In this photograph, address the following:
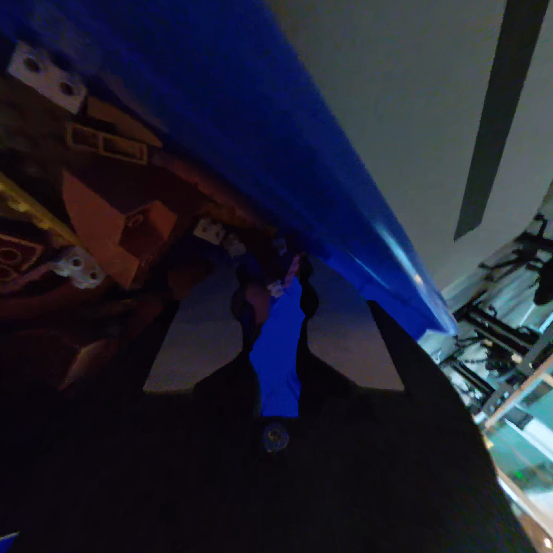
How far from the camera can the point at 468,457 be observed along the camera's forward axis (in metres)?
0.05

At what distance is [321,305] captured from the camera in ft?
0.29

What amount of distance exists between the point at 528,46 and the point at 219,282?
0.29 meters

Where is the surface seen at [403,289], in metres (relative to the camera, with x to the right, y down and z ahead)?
(0.051, 0.005, 0.093)

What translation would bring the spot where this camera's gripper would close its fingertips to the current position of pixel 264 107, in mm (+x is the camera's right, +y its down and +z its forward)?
(0, -12, -113)

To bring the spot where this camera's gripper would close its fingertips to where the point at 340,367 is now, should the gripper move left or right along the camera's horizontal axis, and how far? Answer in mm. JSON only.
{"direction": "right", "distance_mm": 20}

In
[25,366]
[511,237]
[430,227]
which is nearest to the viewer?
[25,366]

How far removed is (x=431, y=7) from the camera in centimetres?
12.9

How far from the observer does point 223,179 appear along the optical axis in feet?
0.36

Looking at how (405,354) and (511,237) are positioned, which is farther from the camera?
(511,237)

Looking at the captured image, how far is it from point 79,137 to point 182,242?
2.29 inches

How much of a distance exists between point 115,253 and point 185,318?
41 mm

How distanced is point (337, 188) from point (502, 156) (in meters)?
0.31

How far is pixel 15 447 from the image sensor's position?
0.09 metres

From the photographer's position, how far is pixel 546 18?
0.17 m

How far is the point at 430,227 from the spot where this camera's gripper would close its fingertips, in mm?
196

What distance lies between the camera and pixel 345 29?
0.382 ft

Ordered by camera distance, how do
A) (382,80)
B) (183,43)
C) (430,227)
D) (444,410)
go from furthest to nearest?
(430,227) > (382,80) > (444,410) > (183,43)

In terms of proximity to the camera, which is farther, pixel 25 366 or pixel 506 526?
pixel 25 366

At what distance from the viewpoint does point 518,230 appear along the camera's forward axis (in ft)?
1.18

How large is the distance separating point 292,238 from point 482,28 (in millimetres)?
182

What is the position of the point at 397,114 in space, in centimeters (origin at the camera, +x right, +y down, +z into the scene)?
(8.1, -10.8, 15.5)

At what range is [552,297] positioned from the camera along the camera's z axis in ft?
5.91

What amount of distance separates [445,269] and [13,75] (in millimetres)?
395

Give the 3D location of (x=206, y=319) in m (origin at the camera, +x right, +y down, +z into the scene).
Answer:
(-0.025, 0.016, 0.083)

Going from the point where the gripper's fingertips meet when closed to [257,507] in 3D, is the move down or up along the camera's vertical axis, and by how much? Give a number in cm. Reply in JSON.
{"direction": "down", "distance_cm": 5.0}

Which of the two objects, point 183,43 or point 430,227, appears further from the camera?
point 430,227
